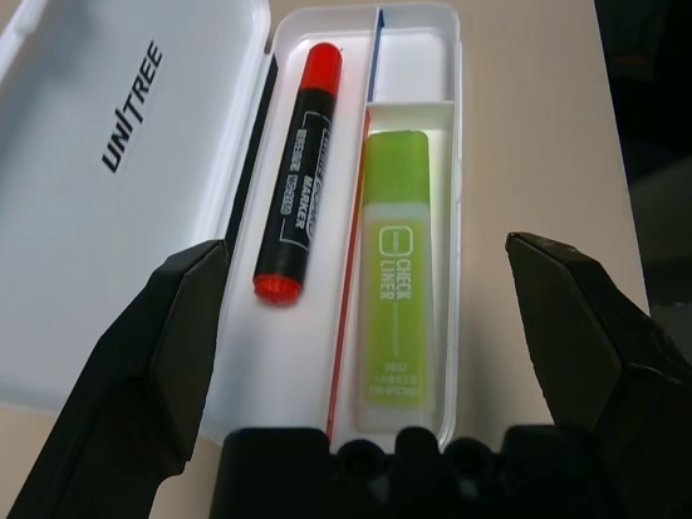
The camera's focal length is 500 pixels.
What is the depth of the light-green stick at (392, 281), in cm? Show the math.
True size ~ 2.3 cm
Edge pixels: (361, 281), (431, 281)
Apparent size = 431 - 361 = 70 px
Distance from the camera = focal length * true size / apparent size = 500 * 2.3 / 70 = 16.4 cm
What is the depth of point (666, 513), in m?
0.063
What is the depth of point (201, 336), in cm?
10.5
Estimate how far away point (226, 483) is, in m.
0.061
